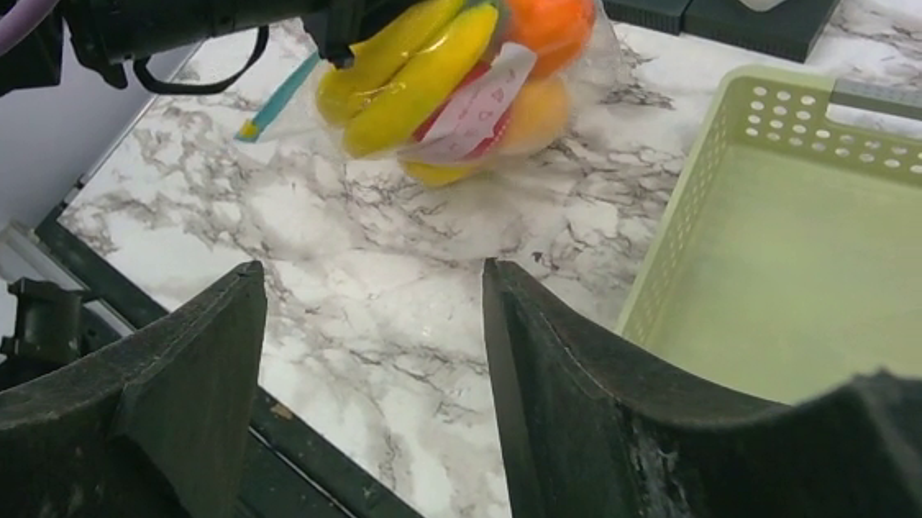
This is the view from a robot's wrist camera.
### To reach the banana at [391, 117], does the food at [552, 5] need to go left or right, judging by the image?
Left

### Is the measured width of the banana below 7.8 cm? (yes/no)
Yes

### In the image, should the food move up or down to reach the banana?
Down

